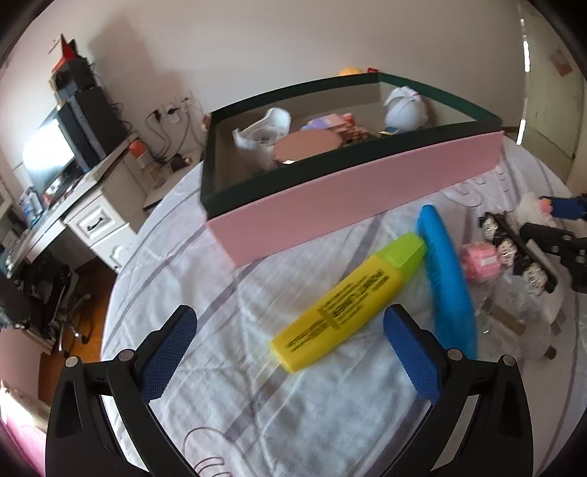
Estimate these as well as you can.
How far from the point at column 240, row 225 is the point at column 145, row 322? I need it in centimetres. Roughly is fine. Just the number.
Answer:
10
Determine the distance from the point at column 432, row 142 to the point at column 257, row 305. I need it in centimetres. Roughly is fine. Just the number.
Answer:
16
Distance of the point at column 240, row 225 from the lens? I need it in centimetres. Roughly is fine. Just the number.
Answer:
13
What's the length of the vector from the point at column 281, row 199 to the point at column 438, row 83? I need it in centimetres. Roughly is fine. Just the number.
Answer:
182
